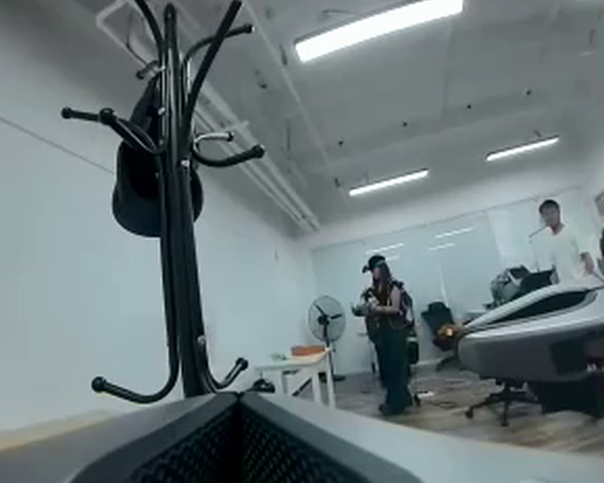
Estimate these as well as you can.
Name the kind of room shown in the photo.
an office or workshop
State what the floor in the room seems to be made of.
The floor seems to be made of wood or wood-look planks.
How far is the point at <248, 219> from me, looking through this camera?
approximately 3.64 m
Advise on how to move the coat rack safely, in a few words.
Grip the central pole, keep it upright
